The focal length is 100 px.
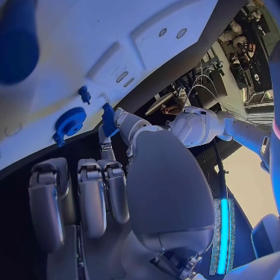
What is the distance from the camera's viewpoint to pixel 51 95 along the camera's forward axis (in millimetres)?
84

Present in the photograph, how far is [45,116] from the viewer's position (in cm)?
10.0

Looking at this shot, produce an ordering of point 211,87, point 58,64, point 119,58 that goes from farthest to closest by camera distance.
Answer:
1. point 211,87
2. point 119,58
3. point 58,64

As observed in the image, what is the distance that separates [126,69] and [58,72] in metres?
0.10

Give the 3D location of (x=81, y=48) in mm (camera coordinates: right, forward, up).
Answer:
(-54, 72, 72)

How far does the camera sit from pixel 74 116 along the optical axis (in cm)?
14.4

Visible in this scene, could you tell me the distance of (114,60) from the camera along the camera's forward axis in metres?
0.11

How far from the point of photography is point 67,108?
130 mm

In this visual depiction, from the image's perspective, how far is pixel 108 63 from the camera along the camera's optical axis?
10.6 cm

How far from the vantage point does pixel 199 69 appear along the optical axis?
1.02 m

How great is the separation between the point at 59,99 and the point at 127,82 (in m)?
0.13

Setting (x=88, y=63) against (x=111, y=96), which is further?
(x=111, y=96)

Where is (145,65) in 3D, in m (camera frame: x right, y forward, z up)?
(0.011, 0.172, 0.113)

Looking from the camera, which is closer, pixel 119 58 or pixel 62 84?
pixel 62 84

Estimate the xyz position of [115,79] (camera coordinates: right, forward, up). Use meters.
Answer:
(-0.039, 0.152, 0.080)

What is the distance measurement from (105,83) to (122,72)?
0.101ft

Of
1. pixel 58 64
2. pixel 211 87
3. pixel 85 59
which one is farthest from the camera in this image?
pixel 211 87

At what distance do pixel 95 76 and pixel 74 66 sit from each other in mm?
31

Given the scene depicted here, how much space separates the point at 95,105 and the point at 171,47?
185mm

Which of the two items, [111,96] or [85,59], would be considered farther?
[111,96]

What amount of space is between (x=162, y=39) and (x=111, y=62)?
8.5 cm

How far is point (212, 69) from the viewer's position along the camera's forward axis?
1054 mm

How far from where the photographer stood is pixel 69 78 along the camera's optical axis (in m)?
0.09
